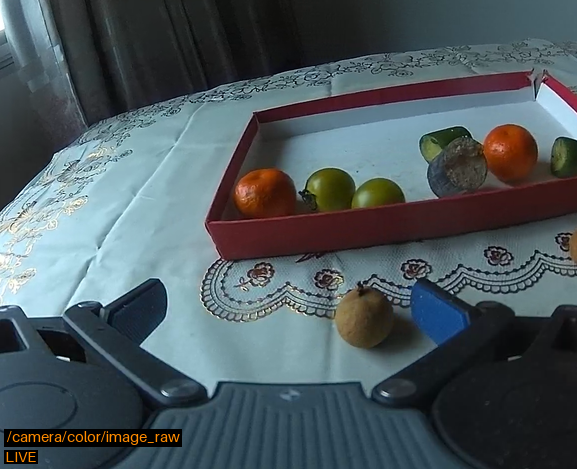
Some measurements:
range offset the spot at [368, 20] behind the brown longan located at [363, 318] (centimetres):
88.7
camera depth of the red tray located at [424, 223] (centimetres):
21.3
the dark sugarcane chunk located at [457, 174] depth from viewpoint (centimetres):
21.9
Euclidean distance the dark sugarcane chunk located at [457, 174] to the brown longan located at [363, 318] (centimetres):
11.9
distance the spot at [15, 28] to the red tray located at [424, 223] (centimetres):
87.6
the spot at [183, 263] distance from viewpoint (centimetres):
26.1
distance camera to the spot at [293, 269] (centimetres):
23.4
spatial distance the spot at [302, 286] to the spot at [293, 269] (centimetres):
1.6
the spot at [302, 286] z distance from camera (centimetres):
22.2
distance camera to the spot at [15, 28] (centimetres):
55.2
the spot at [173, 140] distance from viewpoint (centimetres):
46.0
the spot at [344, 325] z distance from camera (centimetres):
17.1
